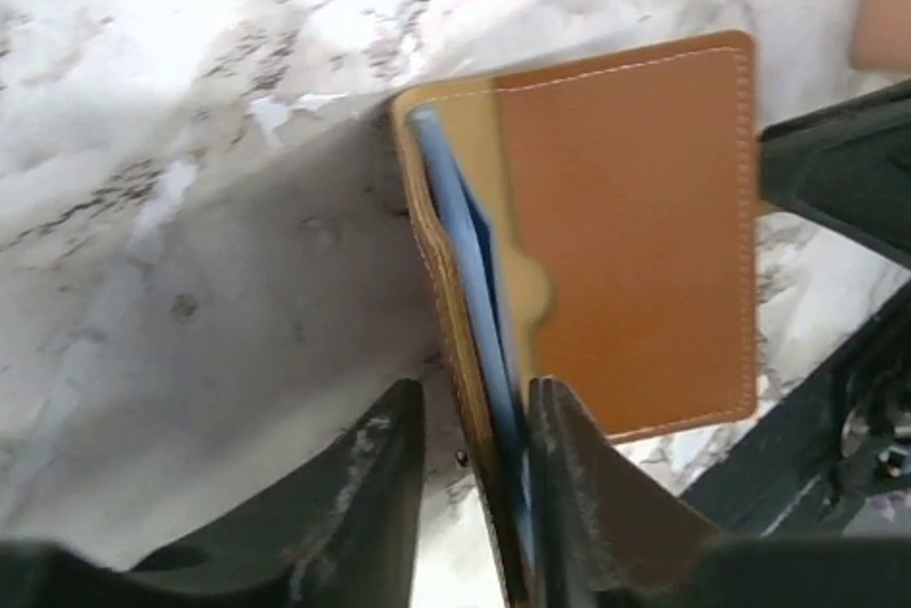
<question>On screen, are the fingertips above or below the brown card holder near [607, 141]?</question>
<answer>The fingertips appear below the brown card holder near [607, 141] in the photo.</answer>
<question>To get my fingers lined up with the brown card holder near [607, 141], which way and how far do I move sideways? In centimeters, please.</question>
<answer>That's 2.6 centimeters to the right.</answer>
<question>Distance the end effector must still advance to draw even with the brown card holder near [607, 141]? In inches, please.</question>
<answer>I'd say 2.3 inches.</answer>
